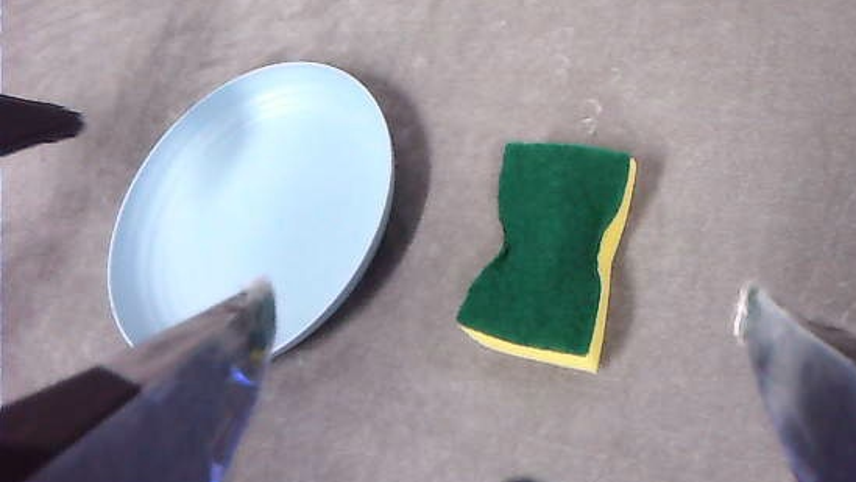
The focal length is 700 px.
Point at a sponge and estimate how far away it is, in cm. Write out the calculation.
Pixel: (549, 253)
Opposite edges: (525, 358), (567, 144)
Size in pixels = √((567 − 525)² + (358 − 144)²) = 218 px
Physical size ≈ 10.4 cm
Depth = focal length × physical size / size in pixels = 700 × 10.4 / 218 = 33.4 cm
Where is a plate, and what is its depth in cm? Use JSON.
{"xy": [248, 200], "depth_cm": 44.7}
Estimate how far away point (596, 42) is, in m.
0.409
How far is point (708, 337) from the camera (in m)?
0.317
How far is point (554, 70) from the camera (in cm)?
41.1
